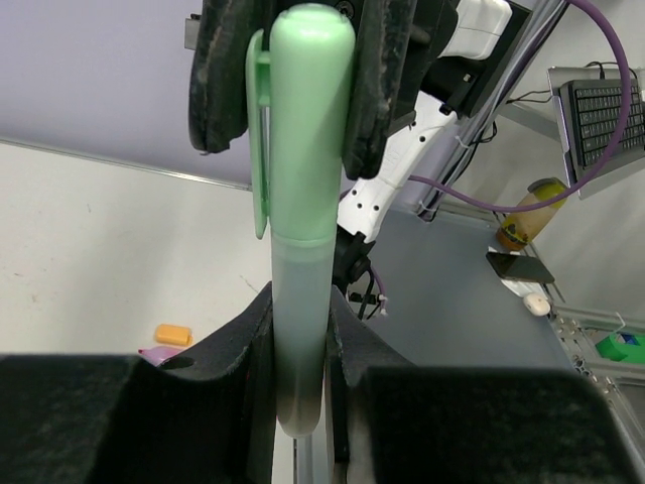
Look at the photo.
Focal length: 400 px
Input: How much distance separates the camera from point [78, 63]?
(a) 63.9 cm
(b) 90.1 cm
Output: (a) 63.9 cm
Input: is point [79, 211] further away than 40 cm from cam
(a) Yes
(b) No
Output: (a) Yes
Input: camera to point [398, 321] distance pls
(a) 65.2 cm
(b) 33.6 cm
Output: (a) 65.2 cm
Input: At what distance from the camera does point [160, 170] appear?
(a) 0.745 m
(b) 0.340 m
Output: (a) 0.745 m
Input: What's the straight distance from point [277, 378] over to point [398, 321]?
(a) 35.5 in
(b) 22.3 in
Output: (b) 22.3 in
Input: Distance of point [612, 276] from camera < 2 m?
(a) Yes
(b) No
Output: (a) Yes
